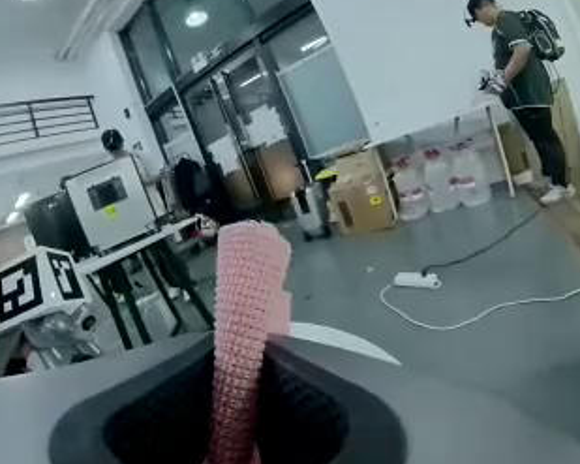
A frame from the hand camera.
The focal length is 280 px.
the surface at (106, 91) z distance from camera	4457 millimetres
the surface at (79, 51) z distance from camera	4186 millimetres
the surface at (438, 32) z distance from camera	2327 millimetres
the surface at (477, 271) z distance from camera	1503 millimetres
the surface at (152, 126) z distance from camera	4764 millimetres
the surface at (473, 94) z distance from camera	2451 millimetres
